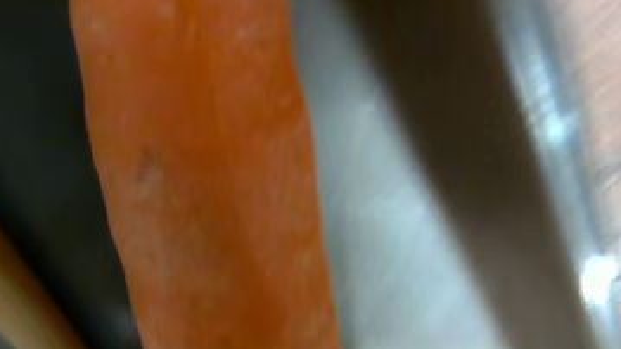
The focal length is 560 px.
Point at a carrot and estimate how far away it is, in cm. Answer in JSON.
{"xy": [180, 7], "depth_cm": 5.1}
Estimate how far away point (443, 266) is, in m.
0.09
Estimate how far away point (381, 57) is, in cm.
6.5
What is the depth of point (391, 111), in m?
0.07
